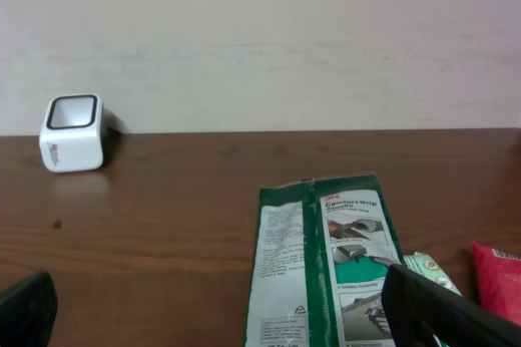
<question>Does the small white box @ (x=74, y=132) lie left or right of the jaws?</question>
<answer>left</answer>
<question>Given the gripper's current pointing direction, how far ahead of the fingertips is the small white box (centimeters)? Leave out the unit.</question>
<answer>39.1</answer>
